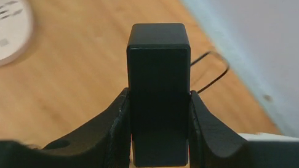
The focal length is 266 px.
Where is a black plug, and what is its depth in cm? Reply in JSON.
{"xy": [157, 75], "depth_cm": 12.3}
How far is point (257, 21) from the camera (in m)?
0.404
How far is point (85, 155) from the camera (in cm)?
6.7
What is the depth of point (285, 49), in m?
0.401
